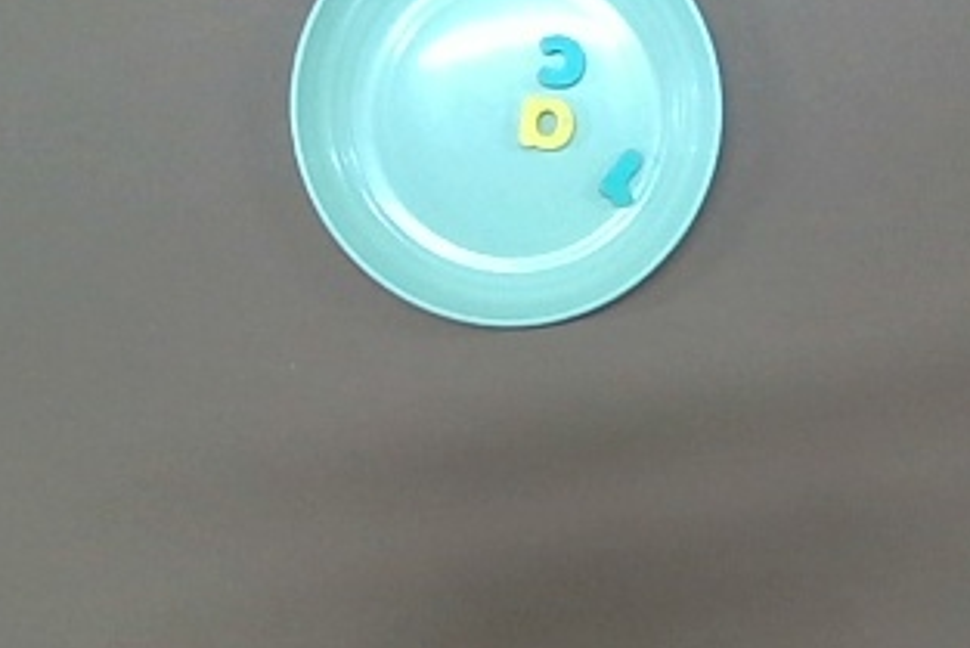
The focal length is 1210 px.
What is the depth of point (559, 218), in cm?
57.3
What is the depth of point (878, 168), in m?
0.577
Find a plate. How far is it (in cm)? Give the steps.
Location: (503, 113)
Edges: (289, 106), (720, 106)
Size in the image = 720 - 289 = 431 px
True size ~ 19.7 cm
Depth = focal length * true size / size in the image = 1210 * 19.7 / 431 = 55.3 cm
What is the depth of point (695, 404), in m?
0.592
